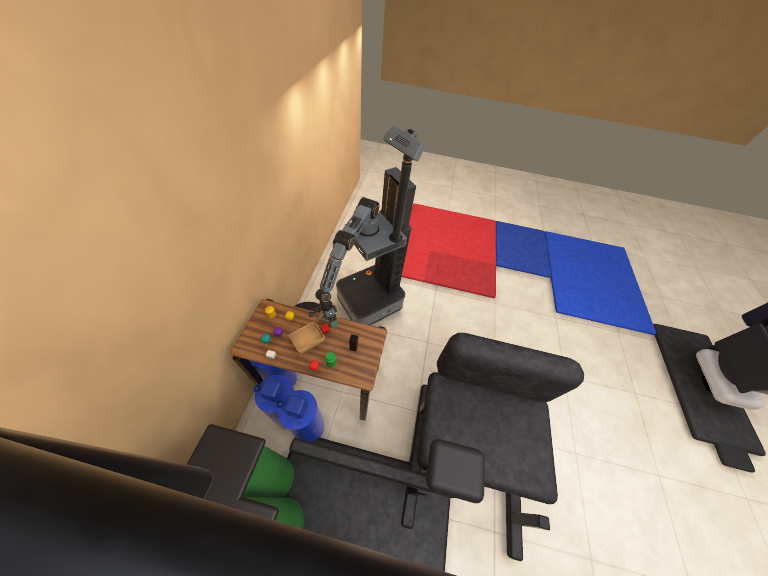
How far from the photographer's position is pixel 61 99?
2.390 ft

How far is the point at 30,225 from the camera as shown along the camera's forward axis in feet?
2.381

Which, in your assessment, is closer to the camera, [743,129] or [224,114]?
[224,114]

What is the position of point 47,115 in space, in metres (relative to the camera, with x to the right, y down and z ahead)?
(-0.825, -0.423, 0.710)

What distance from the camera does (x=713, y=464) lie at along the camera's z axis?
217.6cm

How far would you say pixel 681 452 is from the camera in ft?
7.246

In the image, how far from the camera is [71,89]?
2.438 feet

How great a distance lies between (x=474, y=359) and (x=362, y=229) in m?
1.040

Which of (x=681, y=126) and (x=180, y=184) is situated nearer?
(x=180, y=184)

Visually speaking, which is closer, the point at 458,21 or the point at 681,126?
the point at 458,21

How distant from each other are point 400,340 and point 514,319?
3.774ft

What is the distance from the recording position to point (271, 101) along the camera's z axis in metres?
1.591

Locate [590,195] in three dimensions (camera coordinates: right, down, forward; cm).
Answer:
(296.0, -132.6, 414.9)

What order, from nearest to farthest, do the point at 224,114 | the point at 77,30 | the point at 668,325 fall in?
the point at 77,30, the point at 224,114, the point at 668,325

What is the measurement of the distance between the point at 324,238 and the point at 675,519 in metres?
3.507

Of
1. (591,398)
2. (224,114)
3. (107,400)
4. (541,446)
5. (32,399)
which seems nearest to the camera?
(32,399)

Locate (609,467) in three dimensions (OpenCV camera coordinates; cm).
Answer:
(164.4, 130.8, 211.0)

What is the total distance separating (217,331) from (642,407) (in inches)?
127.57

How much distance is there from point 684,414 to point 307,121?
373.9 centimetres

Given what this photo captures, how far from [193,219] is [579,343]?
3125mm

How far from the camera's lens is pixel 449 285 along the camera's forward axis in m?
2.930

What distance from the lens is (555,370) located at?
59.44 inches

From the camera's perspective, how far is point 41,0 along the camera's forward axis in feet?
2.150
